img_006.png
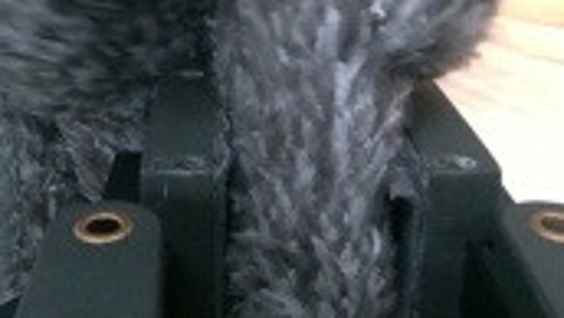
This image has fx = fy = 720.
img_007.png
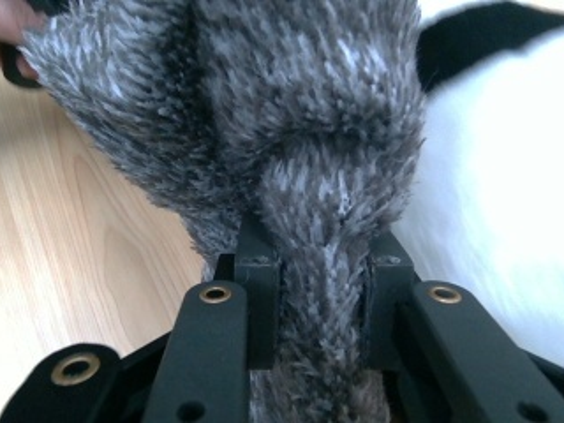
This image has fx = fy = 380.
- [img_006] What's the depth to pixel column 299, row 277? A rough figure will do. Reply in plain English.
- From the lens, pixel column 299, row 277 is about 3 in away.
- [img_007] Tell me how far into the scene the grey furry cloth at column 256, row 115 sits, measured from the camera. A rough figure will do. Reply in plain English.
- The range from the camera to the grey furry cloth at column 256, row 115 is 3 in.
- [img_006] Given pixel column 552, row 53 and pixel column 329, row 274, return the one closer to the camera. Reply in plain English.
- Of pixel column 329, row 274 and pixel column 552, row 53, the one nearer the lens is pixel column 329, row 274.
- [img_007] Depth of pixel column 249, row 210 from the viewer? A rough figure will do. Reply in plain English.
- In camera coordinates, pixel column 249, row 210 has a depth of 4 in.
